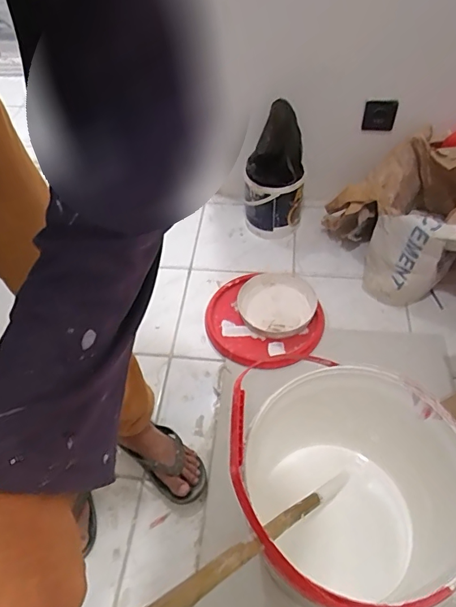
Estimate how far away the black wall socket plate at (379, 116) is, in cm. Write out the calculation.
Edge pixels: (362, 116), (396, 116)
True span ≈ 9.3 cm
Apparent span = 396 - 362 = 34 px
Focal length ≈ 450 px
Distance from the camera = focal length * true span / apparent span = 450 * 9.3 / 34 = 123.1 cm
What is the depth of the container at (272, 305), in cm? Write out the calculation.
Edge pixels: (236, 304), (318, 304)
True span ≈ 22.5 cm
Apparent span = 318 - 236 = 82 px
Distance from the camera = focal length * true span / apparent span = 450 * 22.5 / 82 = 123.5 cm
